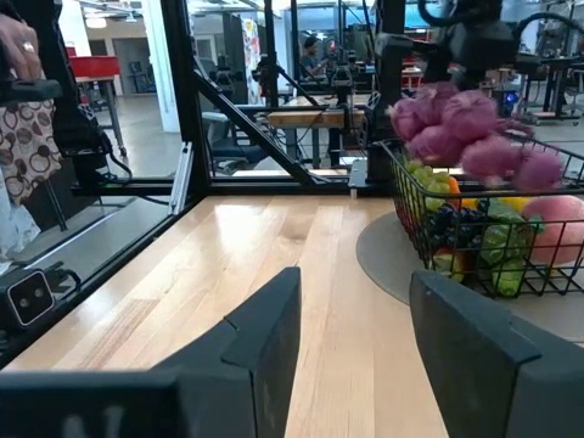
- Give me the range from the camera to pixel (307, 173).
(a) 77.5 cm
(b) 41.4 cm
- (a) 77.5 cm
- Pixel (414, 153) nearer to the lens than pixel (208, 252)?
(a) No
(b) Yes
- (b) Yes
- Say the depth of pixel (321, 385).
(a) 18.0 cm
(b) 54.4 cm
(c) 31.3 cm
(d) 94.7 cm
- (c) 31.3 cm
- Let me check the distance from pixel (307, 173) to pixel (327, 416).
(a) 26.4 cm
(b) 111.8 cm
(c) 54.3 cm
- (c) 54.3 cm
